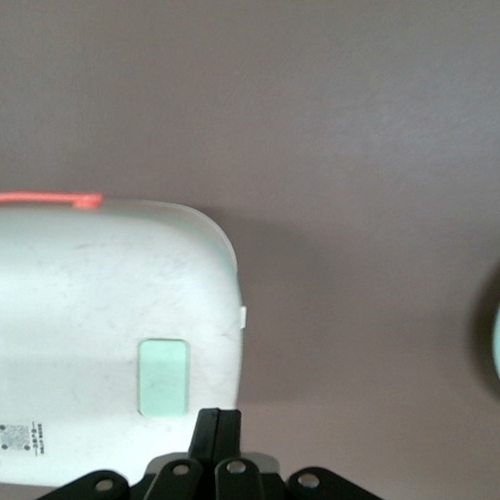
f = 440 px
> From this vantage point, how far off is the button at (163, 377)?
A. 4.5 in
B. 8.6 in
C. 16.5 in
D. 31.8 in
B.
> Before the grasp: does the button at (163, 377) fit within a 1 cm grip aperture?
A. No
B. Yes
A.
